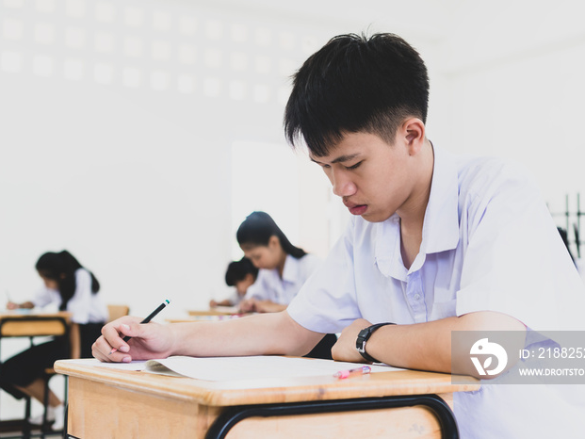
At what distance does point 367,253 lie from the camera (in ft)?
4.53

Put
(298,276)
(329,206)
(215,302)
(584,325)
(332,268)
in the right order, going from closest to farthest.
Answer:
(584,325) → (332,268) → (298,276) → (215,302) → (329,206)

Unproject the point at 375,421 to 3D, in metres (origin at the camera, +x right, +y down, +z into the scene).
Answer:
(0.10, 0.25, 0.87)

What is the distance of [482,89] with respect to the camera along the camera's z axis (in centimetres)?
677

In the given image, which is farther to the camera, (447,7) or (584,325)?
(447,7)

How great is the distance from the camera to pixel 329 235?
257 inches

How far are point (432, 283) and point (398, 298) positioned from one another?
0.09 meters

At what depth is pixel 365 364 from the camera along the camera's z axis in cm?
116

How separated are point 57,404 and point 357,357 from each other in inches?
154

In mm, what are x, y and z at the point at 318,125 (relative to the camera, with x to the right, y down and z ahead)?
(43, -152, 1142)

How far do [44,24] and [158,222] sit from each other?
1.77m

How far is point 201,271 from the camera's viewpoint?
5.84 meters

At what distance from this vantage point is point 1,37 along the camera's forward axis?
5273mm

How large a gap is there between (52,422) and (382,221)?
3998 mm

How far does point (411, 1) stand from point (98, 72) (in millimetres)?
3026

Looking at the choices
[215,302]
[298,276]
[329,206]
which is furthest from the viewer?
[329,206]

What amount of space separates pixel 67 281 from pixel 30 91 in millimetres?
1640

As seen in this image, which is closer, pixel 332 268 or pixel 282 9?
pixel 332 268

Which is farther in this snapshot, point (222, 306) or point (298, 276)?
point (222, 306)

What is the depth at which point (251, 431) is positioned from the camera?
2.57ft

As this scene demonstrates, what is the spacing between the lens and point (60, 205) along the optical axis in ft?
17.6

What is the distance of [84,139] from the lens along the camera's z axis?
5500 mm

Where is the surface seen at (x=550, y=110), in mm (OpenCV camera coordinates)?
(2235, -942, 6051)
